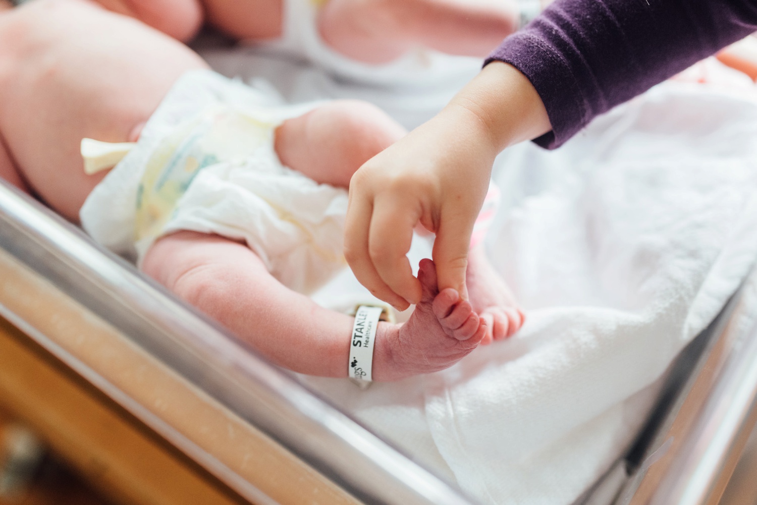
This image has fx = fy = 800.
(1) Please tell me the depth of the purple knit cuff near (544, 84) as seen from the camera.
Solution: ~42.5 centimeters
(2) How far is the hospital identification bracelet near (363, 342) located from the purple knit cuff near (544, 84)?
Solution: ~16.9 centimeters
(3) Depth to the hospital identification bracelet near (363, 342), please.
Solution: ~43.8 centimeters
